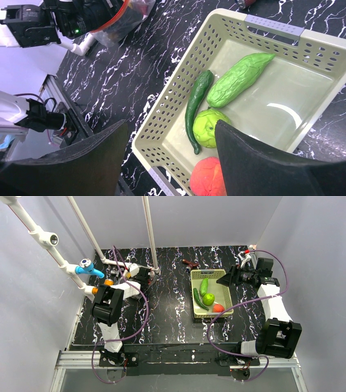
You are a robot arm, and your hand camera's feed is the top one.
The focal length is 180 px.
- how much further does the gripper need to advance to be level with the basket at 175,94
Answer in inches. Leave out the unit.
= 5.8
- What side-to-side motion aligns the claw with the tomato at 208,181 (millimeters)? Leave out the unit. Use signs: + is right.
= +54
